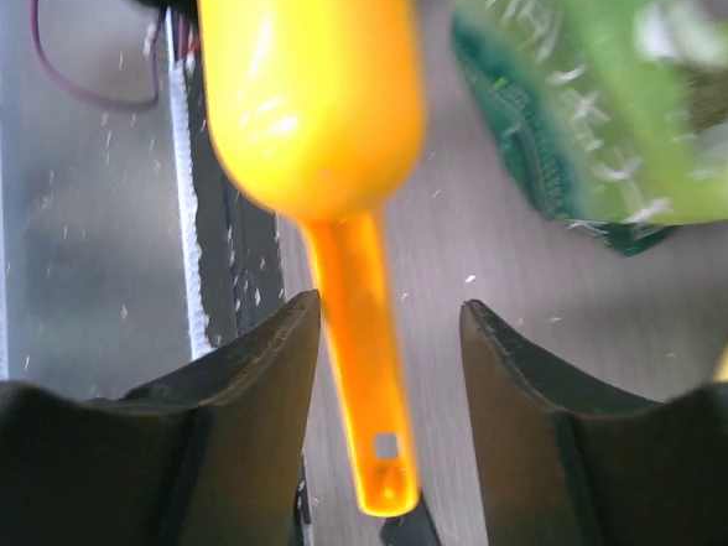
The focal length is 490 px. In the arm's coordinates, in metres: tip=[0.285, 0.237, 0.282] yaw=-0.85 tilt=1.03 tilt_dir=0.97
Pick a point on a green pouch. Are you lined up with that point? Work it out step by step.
Green pouch: pixel (637, 113)
Where the gripper would land if lowered vertically: (389, 306)
Error right in the picture: about 0.076 m
Error up in the picture: about 0.068 m
Picture right, in the arm's axes = (cos(yaw), sin(yaw)) = (cos(-0.85), sin(-0.85)) = (0.660, -0.751)
Picture up, in the arm's axes = (-sin(yaw), cos(yaw)) = (0.751, 0.660)
Move = error right * picture right + error up * picture up = 0.076 * (0.660, -0.751) + 0.068 * (0.751, 0.660) = (0.101, -0.012) m
New position = tip + move = (0.285, 0.237) + (0.101, -0.012) = (0.386, 0.225) m
Length of the move = sqrt(0.101^2 + (-0.012)^2) = 0.102 m
Lined up (within 0.02 m)? 0.102 >= 0.02, so no
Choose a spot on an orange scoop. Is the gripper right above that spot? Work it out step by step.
Orange scoop: pixel (315, 94)
Where the gripper would land if lowered vertically: (389, 306)
Error right in the picture: about 0.001 m
Error up in the picture: about 0.048 m
Picture right, in the arm's axes = (cos(yaw), sin(yaw)) = (cos(-0.85), sin(-0.85)) = (0.660, -0.751)
Picture up, in the arm's axes = (-sin(yaw), cos(yaw)) = (0.751, 0.660)
Move = error right * picture right + error up * picture up = 0.001 * (0.660, -0.751) + 0.048 * (0.751, 0.660) = (0.037, 0.031) m
New position = tip + move = (0.285, 0.237) + (0.037, 0.031) = (0.322, 0.268) m
Length of the move = sqrt(0.037^2 + 0.031^2) = 0.048 m
Lined up (within 0.02 m)? 0.048 >= 0.02, so no
